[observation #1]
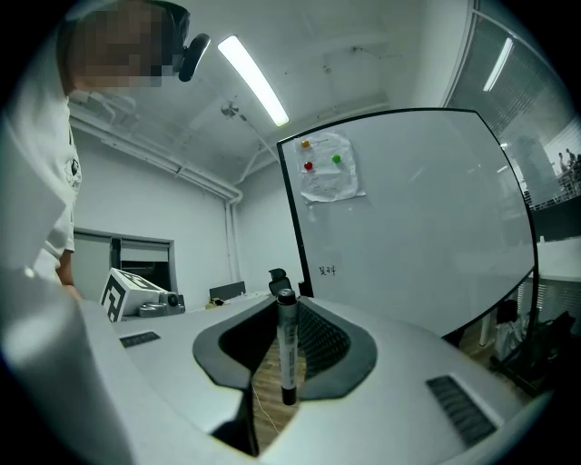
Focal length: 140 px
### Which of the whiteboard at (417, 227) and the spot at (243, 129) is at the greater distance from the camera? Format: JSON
{"answer": "spot at (243, 129)"}

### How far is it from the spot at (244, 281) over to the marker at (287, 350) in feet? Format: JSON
{"answer_ft": 9.3}

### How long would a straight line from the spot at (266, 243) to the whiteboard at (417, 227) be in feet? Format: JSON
{"answer_ft": 7.9}

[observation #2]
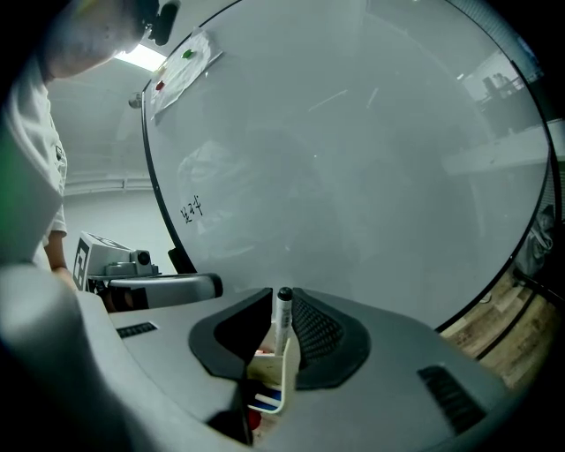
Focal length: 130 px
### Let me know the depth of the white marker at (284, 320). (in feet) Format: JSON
{"answer_ft": 0.3}

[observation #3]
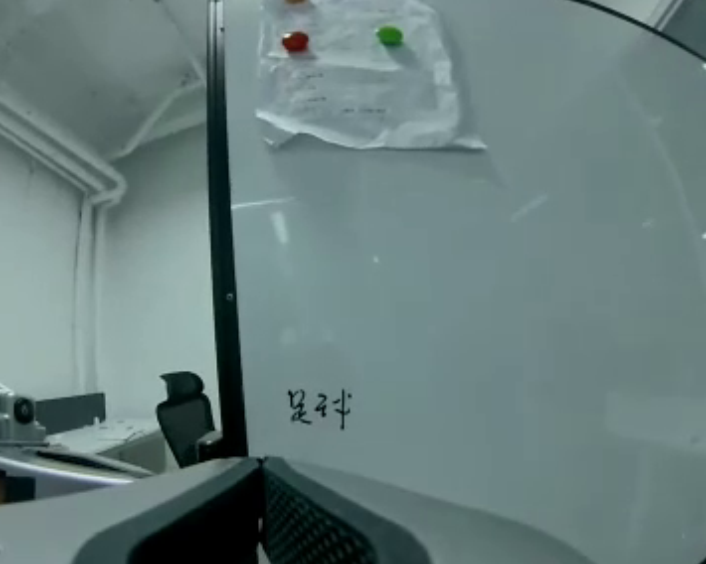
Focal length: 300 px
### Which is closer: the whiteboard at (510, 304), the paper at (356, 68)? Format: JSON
{"answer": "whiteboard"}

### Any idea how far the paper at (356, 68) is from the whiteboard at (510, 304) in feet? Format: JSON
{"answer_ft": 0.9}

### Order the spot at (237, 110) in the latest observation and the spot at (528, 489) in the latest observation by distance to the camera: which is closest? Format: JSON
{"answer": "spot at (528, 489) in the latest observation"}

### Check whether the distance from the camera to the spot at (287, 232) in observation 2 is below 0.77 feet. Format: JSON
{"answer": true}

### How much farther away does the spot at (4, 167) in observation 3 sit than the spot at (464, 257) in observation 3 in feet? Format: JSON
{"answer_ft": 2.9}

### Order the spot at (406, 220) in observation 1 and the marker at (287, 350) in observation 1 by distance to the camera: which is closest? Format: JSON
{"answer": "marker at (287, 350) in observation 1"}

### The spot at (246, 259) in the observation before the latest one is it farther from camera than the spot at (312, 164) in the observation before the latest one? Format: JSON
{"answer": true}

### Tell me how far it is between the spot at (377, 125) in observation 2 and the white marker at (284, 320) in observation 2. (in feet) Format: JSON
{"answer_ft": 0.6}

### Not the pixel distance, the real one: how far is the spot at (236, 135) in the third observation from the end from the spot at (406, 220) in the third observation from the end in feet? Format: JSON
{"answer_ft": 9.3}

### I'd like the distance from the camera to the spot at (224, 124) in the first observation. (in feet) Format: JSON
{"answer_ft": 6.1}

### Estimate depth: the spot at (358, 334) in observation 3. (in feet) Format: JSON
{"answer_ft": 0.8}

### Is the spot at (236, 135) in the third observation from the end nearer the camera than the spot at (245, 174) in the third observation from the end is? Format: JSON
{"answer": true}

